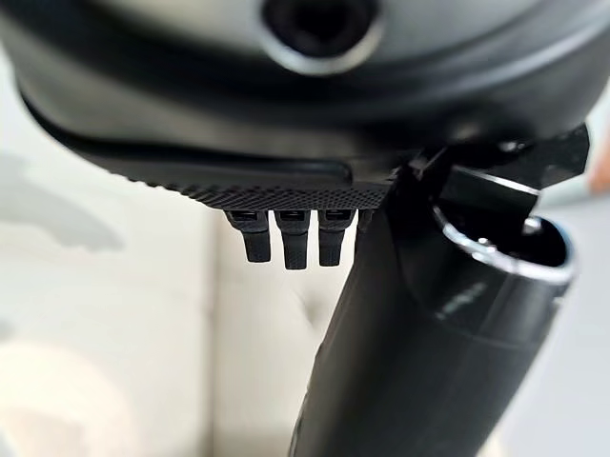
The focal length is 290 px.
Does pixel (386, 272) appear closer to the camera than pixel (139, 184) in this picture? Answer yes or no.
Yes
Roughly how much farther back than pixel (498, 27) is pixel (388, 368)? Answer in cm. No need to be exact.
Approximately 3 cm
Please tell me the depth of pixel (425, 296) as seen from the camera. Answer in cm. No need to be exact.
Approximately 6 cm
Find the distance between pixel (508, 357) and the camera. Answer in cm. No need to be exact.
Approximately 6 cm
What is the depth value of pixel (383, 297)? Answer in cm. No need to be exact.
Approximately 7 cm
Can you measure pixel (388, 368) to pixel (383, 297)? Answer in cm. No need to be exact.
Approximately 2 cm
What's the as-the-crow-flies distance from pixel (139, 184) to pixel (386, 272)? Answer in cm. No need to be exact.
Approximately 39 cm
